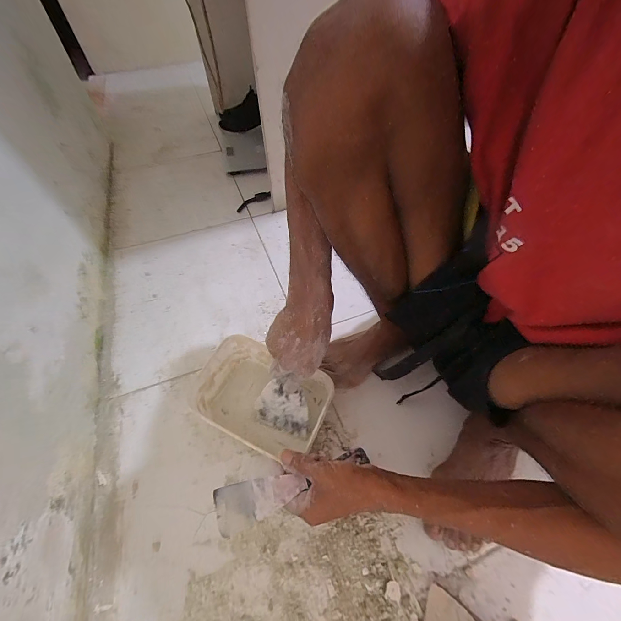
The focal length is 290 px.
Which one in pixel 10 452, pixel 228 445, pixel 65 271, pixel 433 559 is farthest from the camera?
pixel 65 271

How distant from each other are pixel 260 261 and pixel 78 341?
388 millimetres

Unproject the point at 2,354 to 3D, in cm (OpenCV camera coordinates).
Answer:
(-37.0, 5.3, 34.5)

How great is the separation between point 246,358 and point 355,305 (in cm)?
25.3

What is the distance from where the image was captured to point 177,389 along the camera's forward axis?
51.7cm

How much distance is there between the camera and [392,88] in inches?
7.72

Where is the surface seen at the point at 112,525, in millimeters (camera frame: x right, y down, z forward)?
(-277, 301, 402)

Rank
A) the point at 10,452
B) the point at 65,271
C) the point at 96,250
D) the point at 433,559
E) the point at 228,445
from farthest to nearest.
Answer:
the point at 96,250 → the point at 65,271 → the point at 228,445 → the point at 433,559 → the point at 10,452

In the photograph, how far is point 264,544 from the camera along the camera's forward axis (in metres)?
0.385

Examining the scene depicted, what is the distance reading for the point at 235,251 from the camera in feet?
2.398

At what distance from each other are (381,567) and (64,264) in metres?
0.718

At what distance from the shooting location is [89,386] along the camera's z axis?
0.488 meters

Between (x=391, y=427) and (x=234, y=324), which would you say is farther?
(x=234, y=324)

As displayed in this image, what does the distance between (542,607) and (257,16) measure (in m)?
0.914

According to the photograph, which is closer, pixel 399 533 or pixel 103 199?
pixel 399 533

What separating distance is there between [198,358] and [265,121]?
510 mm

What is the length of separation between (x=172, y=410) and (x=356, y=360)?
0.329 meters

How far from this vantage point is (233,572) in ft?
1.212

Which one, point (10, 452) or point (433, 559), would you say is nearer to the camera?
point (10, 452)

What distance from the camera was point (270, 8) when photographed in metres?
0.474

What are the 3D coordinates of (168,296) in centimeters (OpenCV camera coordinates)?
(-31.7, -3.1, 64.2)

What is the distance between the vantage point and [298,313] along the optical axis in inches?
13.43

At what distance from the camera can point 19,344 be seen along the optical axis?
1.233 ft
